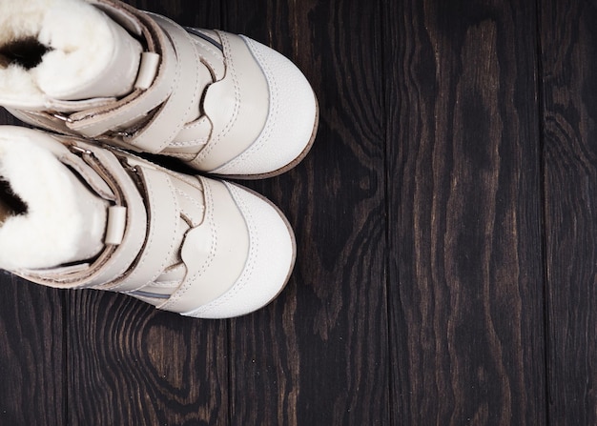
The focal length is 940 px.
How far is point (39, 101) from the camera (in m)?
0.465
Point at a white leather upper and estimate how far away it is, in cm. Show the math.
Position in the image: (174, 236)
Opposite edges: (0, 131), (289, 273)
Size in the image = √((289 - 0)² + (273 - 131)²) = 322 px
Actual size ≈ 18.0 cm
Distance from the camera = focal length × actual size / size in the image = 940 × 18.0 / 322 = 52.5 cm
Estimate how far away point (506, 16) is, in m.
0.595
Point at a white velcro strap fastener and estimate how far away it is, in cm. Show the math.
Position in the image: (177, 95)
Opposite edges: (157, 152), (187, 32)
Size in the image = √((187 - 157)² + (152 - 32)²) = 124 px
Actual size ≈ 6.6 cm
Distance from the camera = focal length × actual size / size in the image = 940 × 6.6 / 124 = 50.0 cm
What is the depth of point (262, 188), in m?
0.607
